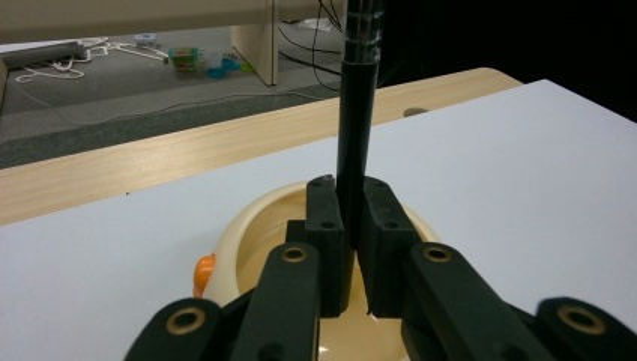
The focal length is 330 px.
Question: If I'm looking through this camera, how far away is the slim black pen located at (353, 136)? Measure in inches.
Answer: It's about 3.4 inches away.

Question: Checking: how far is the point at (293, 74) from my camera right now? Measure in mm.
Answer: The depth is 1908 millimetres.

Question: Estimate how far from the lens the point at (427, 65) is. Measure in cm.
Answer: Roughly 128.0 centimetres.

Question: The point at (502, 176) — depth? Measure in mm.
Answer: Approximately 330 millimetres.

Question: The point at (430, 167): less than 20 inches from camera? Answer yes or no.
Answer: Yes

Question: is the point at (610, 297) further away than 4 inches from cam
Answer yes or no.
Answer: Yes

